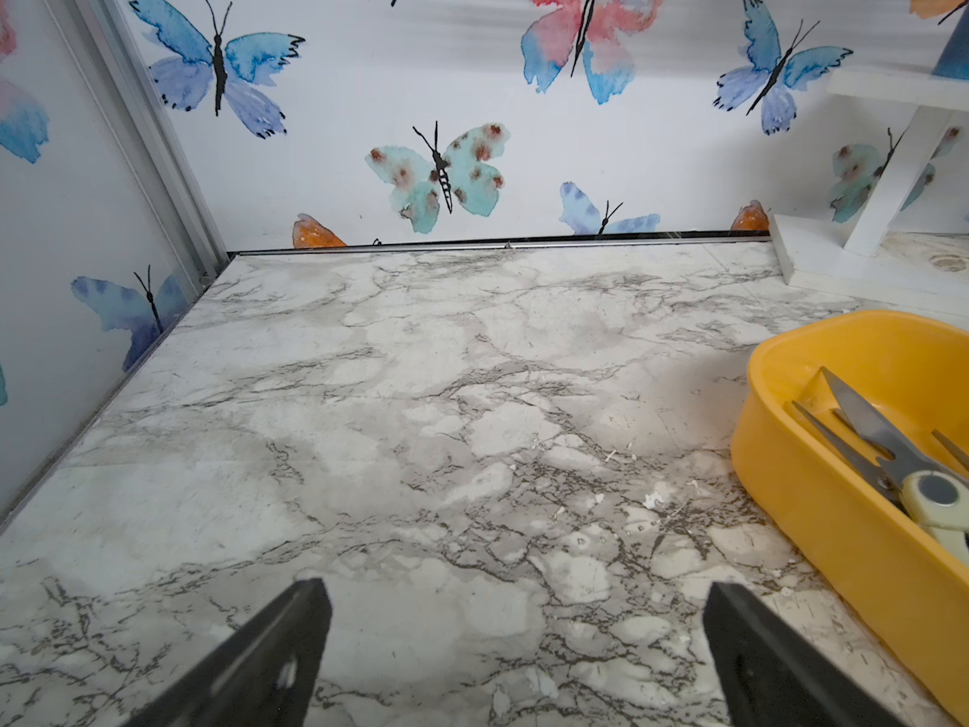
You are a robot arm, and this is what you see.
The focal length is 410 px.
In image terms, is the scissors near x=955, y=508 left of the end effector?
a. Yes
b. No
b. No
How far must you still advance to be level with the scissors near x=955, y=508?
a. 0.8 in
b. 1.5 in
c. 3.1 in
c. 3.1 in
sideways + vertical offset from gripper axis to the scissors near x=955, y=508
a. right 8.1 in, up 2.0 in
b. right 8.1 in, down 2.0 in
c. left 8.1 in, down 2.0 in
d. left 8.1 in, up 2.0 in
b. right 8.1 in, down 2.0 in
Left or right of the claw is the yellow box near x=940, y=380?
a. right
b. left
a. right
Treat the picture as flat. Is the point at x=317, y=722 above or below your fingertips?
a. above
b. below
b. below
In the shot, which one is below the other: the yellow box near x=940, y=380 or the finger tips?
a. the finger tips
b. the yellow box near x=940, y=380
a. the finger tips
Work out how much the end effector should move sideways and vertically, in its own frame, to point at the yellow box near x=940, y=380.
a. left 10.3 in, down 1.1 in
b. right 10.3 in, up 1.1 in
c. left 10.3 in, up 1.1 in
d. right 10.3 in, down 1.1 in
d. right 10.3 in, down 1.1 in
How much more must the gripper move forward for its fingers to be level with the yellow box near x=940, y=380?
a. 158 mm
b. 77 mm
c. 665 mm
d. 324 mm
a. 158 mm
